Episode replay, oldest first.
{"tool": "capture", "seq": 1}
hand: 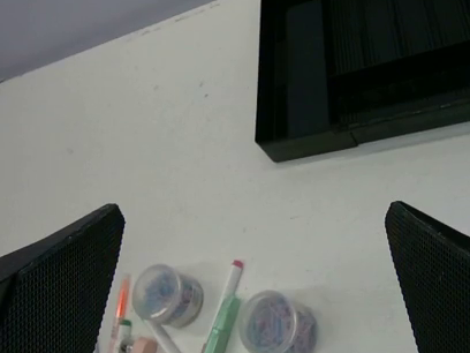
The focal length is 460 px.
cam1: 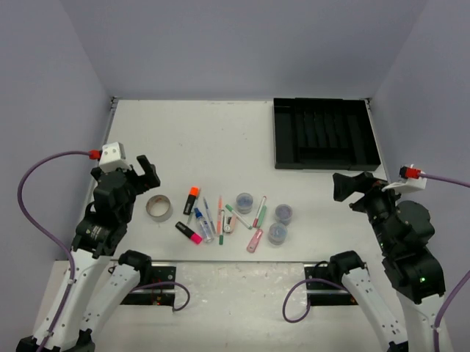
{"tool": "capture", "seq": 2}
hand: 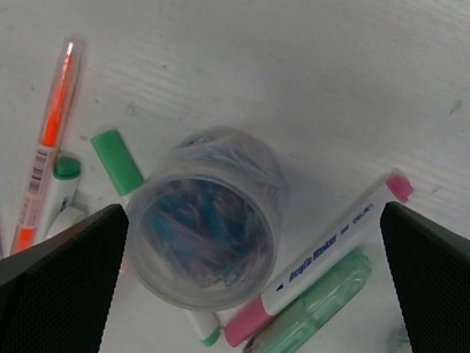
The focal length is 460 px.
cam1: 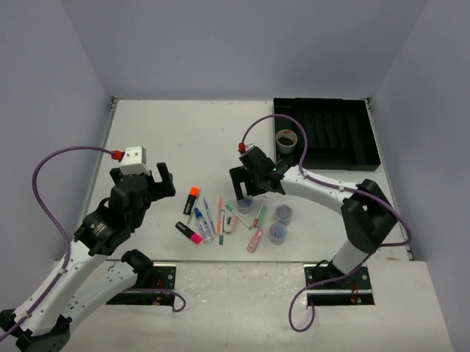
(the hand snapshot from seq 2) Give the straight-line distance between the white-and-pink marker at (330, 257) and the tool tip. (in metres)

0.079 metres

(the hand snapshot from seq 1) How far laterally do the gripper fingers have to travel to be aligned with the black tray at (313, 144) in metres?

0.062 metres right

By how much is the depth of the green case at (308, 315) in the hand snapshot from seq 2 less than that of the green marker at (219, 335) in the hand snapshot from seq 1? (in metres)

0.249 metres

